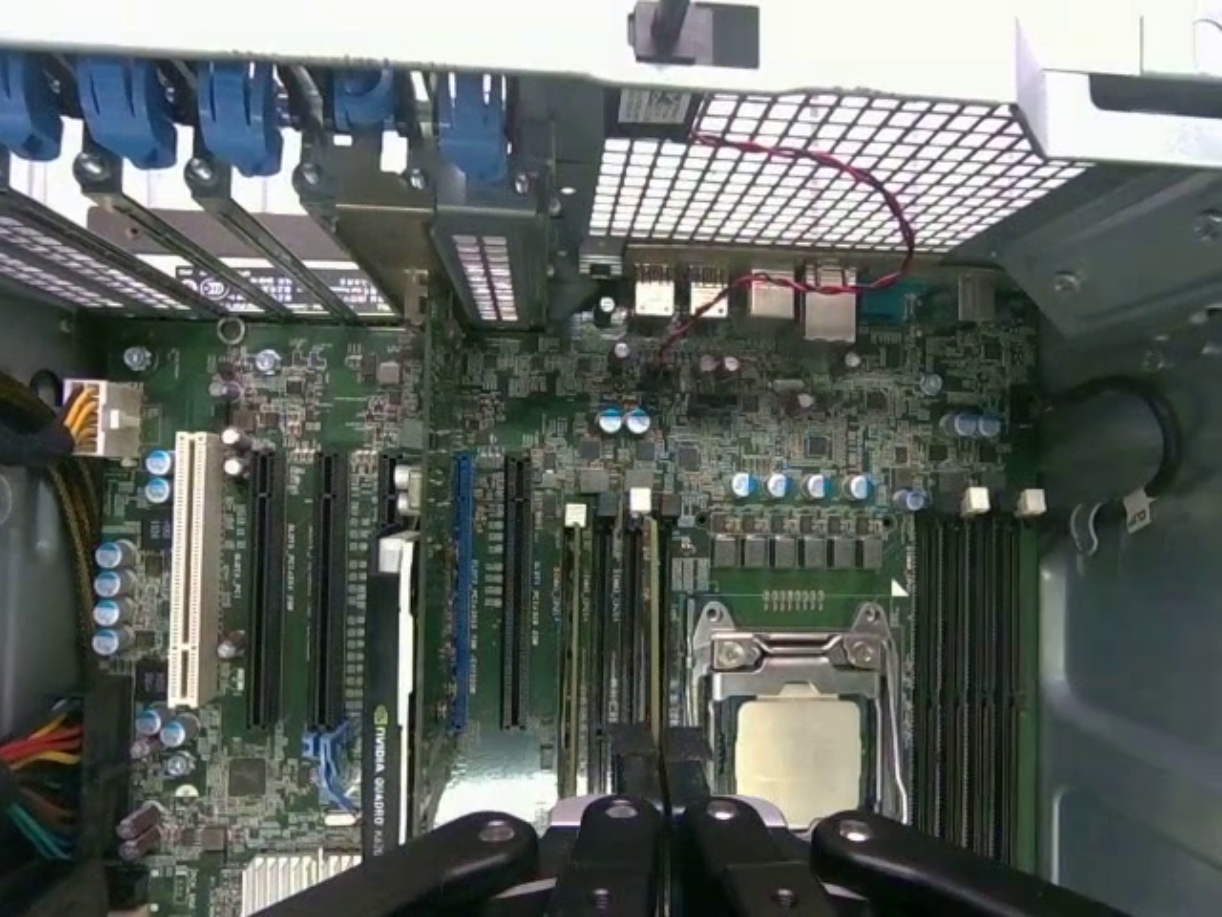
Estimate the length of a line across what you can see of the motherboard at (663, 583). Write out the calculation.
True span ≈ 30.9 cm
Opposite edges: (124, 619), (1029, 559)
Span in pixels = sqrt((1029 - 124)^2 + (619 - 559)^2) = 907 px
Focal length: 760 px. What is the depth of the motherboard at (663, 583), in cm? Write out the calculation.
Distance from the camera = focal length * true span / span in pixels = 760 * 30.9 / 907 = 25.9 cm
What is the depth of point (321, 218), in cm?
15.5
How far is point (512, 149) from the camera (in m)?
0.145
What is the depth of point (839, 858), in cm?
10.3
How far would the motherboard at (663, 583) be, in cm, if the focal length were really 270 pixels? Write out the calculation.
Distance from the camera = focal length * true span / span in pixels = 270 * 30.9 / 907 = 9.2 cm
